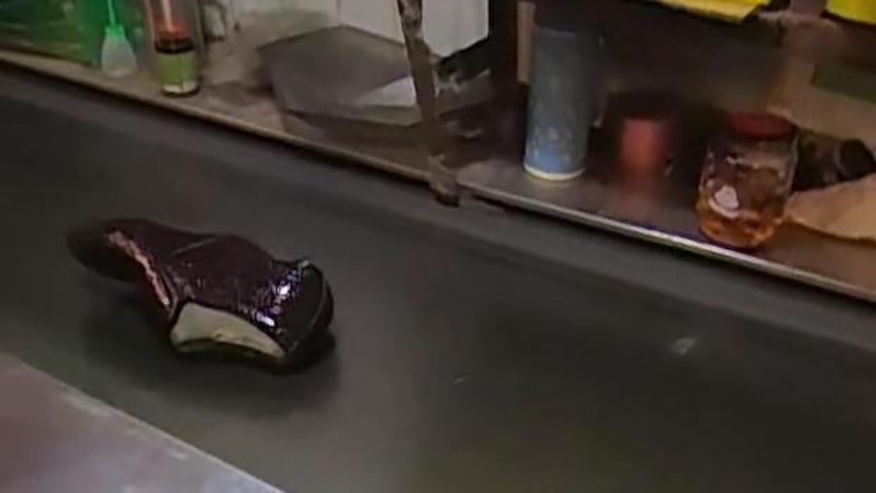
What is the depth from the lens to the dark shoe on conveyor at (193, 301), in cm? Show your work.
Edge pixels: (70, 251), (333, 299)
Actual span parallel to the image plane ≈ 23.5 cm
Span in the image = sqrt((333 - 70)^2 + (299 - 251)^2) = 267 px
Focal length ≈ 890 px
Distance from the camera = focal length * actual span / span in the image = 890 * 23.5 / 267 = 78.3 cm
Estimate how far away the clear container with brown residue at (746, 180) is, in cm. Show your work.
Edge pixels: (746, 112), (746, 248)
Actual span parallel to the image plane ≈ 13.4 cm
Span in the image = 248 - 112 = 136 px
Distance from the camera = focal length * actual span / span in the image = 890 * 13.4 / 136 = 87.7 cm
